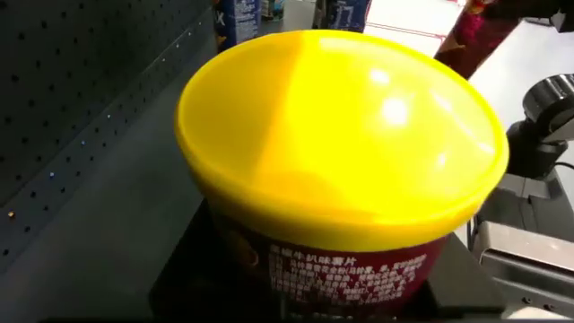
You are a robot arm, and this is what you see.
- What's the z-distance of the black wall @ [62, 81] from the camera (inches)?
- 11.2in
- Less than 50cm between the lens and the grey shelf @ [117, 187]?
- yep
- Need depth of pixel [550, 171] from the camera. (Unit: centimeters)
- 50.0cm
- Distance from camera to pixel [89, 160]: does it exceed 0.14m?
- yep
